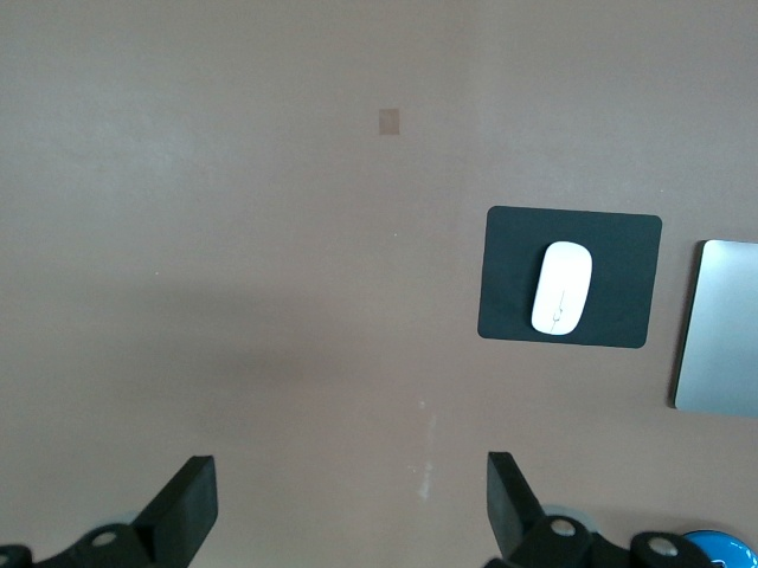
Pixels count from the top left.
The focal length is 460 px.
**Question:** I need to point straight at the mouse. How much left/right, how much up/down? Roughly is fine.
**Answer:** 9 inches to the right, 2 inches up

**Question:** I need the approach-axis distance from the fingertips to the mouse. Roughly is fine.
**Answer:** approx. 15 inches

